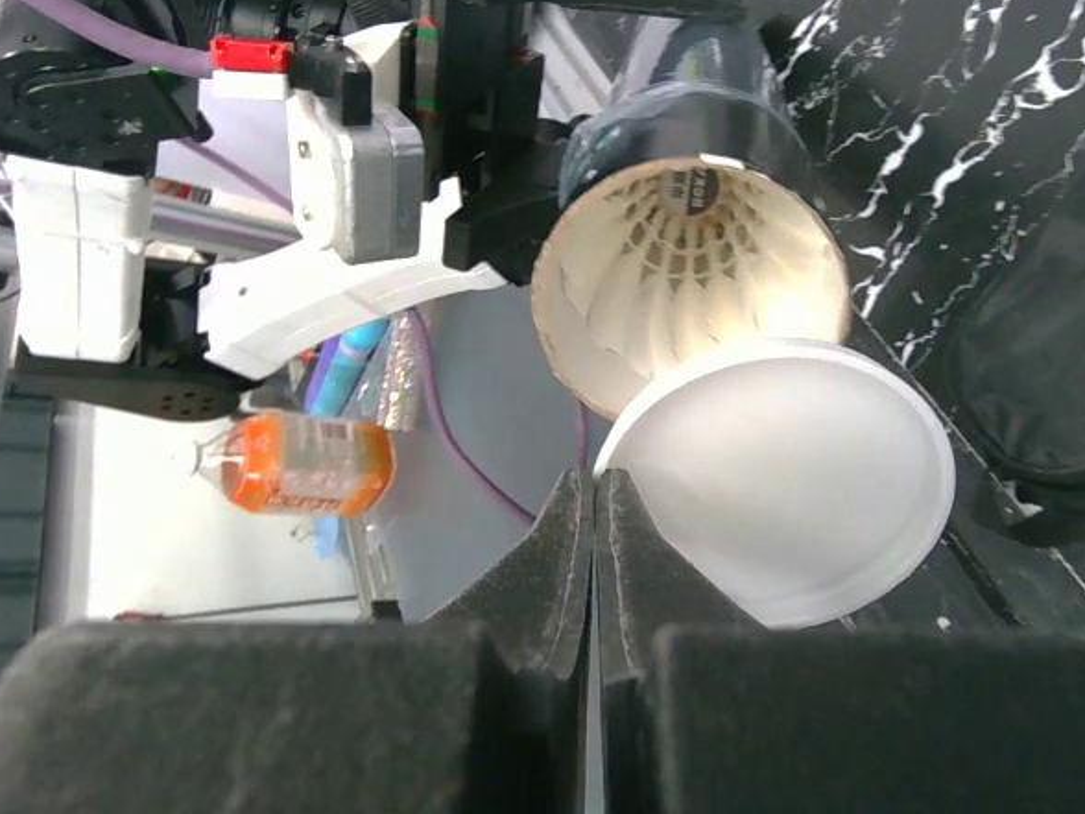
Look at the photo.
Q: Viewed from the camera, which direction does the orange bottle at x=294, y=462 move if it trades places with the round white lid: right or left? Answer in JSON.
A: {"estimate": "right"}
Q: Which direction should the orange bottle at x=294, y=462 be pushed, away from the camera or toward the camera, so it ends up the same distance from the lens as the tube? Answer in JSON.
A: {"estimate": "toward the camera"}
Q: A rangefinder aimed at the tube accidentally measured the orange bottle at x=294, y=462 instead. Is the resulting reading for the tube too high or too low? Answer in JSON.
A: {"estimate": "too high"}
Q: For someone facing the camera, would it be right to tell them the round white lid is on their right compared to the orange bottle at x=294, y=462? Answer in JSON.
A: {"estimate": "no"}
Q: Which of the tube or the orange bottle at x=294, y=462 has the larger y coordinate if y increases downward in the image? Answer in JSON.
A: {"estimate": "the orange bottle"}
